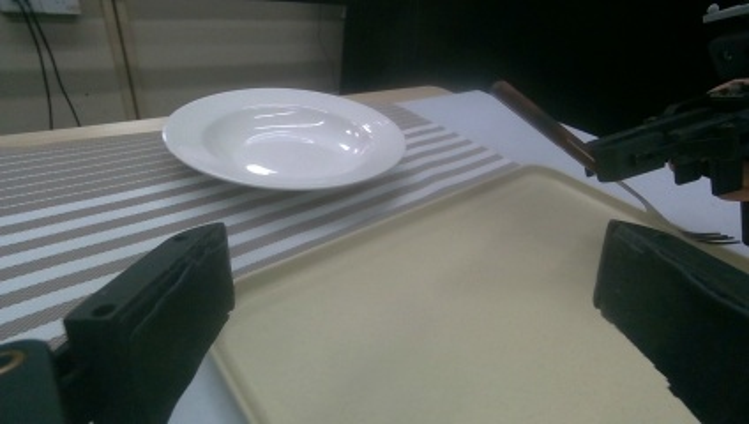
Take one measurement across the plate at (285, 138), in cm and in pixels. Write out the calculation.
Actual size ≈ 20.5 cm
Opposite edges: (163, 131), (403, 145)
Size in the image = √((403 − 163)² + (145 − 131)²) = 240 px
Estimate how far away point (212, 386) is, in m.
0.181
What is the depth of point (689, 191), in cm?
44.4
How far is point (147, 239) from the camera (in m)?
0.255
